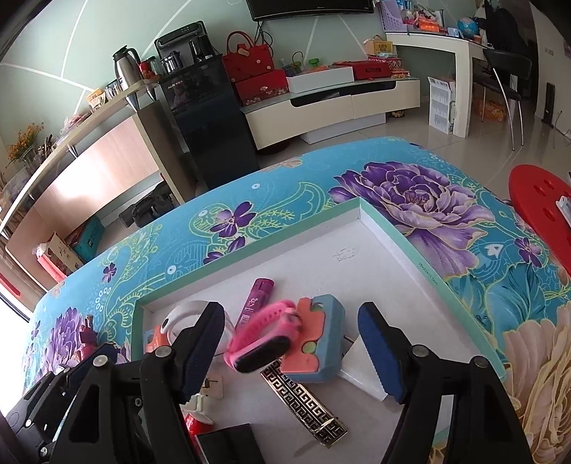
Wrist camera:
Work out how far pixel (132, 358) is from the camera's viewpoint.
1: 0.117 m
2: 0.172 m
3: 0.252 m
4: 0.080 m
2
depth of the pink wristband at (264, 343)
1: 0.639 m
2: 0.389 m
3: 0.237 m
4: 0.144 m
4
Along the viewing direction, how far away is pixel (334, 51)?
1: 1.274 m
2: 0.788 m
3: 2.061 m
1
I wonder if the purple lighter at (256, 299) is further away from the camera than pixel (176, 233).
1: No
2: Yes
1
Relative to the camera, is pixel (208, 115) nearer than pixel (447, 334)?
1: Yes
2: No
2
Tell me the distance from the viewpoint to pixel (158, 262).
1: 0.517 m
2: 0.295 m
2
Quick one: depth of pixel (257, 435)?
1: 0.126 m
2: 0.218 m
1
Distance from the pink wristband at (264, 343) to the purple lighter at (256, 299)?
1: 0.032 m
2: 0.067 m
2
